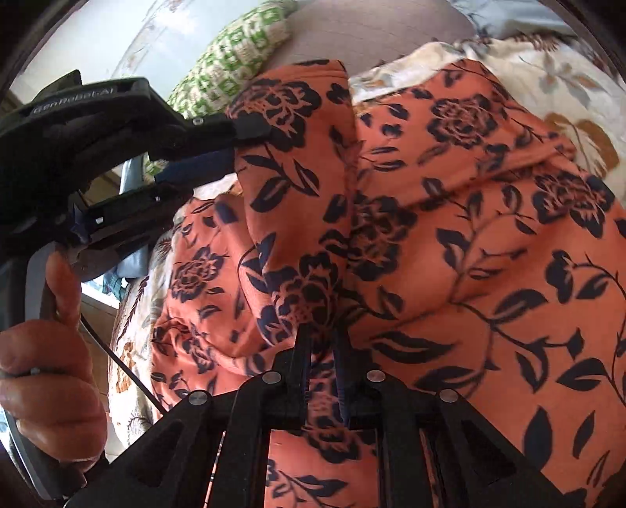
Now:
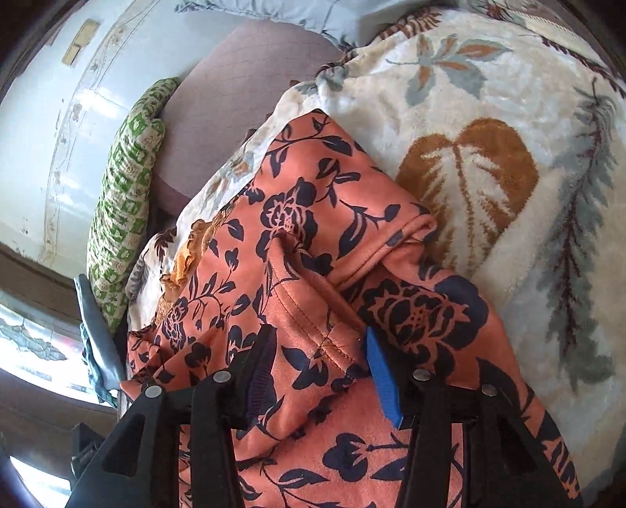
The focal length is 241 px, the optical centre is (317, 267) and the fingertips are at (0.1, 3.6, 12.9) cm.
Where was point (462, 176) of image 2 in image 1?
[580, 142]
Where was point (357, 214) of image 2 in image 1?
[526, 130]
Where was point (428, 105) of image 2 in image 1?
[554, 97]
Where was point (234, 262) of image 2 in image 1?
[396, 132]
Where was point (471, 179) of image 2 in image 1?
[585, 147]
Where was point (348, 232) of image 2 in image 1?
[520, 138]
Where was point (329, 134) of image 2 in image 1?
[493, 80]
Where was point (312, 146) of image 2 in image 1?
[483, 80]
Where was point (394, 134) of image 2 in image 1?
[534, 103]
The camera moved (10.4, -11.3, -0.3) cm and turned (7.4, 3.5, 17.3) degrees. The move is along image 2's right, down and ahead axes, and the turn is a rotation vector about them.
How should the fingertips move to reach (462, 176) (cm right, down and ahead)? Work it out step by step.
Match in image 1: (580, 142)
Lens distortion: too large to triangulate
Depth by eye ≈ 12.8 cm
Right of the camera ≈ 9.5 cm
Down from the camera ≈ -6.0 cm
Offset = (right, down, depth) - fingertips = (9.5, -6.0, 12.8) - (0.1, 3.6, 12.9) = (9.4, -9.6, -0.1) cm
Between the fingers? no
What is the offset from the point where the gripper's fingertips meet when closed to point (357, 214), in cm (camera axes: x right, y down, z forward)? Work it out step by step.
Match in image 1: (526, 130)
Lens distortion: too large to triangulate
Depth by eye ≈ 14.8 cm
Right of the camera = (x - centre x) · depth / focal length = (357 - 317) · 14.8 / 241 = 2.5 cm
Down from the camera = (y - centre y) · depth / focal length = (214 - 267) · 14.8 / 241 = -3.3 cm
Offset = (right, down, depth) - fingertips = (2.5, -3.3, 14.8) - (0.1, 3.6, 12.9) = (2.4, -6.9, 1.9) cm
Between the fingers? no
